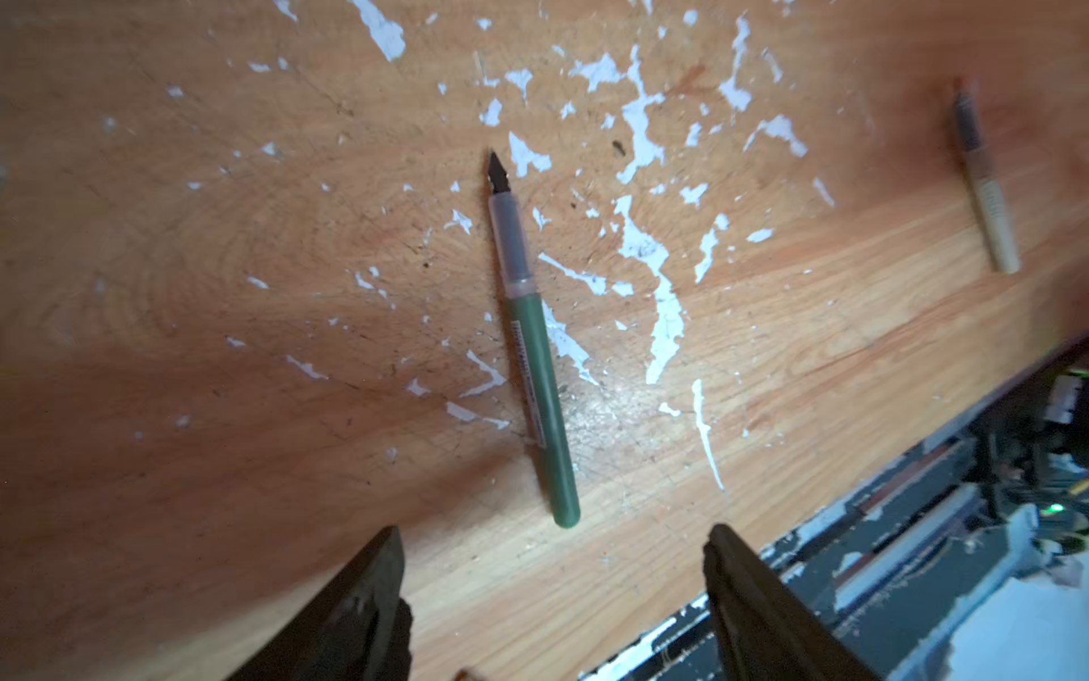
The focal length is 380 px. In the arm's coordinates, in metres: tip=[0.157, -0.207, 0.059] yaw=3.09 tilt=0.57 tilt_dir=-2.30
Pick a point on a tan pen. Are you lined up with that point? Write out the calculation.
Tan pen: at (973, 145)
Going straight down, the gripper lands at: (501, 475)
Offset right in the picture ~ 0.279 m
Offset up in the picture ~ 0.145 m
Picture right, in the arm's axes = (cos(yaw), sin(yaw)) = (cos(3.09), sin(3.09)) = (-0.999, 0.052)
Picture up, in the arm's axes = (-sin(yaw), cos(yaw)) = (-0.052, -0.999)
Move = offset right * picture right + offset up * picture up = 0.279 * (-0.999, 0.052) + 0.145 * (-0.052, -0.999) = (-0.286, -0.130) m
Target = tip + move = (0.157, -0.207) + (-0.286, -0.130) = (-0.129, -0.337) m
Distance to move = sqrt((-0.286)**2 + (-0.130)**2) = 0.314 m
Lined up (within 0.02 m)? 0.314 >= 0.02, so no
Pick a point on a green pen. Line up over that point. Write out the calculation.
Green pen: at (519, 285)
Going straight down, the gripper lands at: (501, 475)
Offset right in the picture ~ 0.005 m
Offset up in the picture ~ 0.063 m
Picture right, in the arm's axes = (cos(yaw), sin(yaw)) = (cos(3.09), sin(3.09)) = (-0.999, 0.052)
Picture up, in the arm's axes = (-sin(yaw), cos(yaw)) = (-0.052, -0.999)
Move = offset right * picture right + offset up * picture up = 0.005 * (-0.999, 0.052) + 0.063 * (-0.052, -0.999) = (-0.008, -0.063) m
Target = tip + move = (0.157, -0.207) + (-0.008, -0.063) = (0.149, -0.270) m
Distance to move = sqrt((-0.008)**2 + (-0.063)**2) = 0.064 m
Lined up to begin with (within 0.02 m)? 0.064 >= 0.02, so no
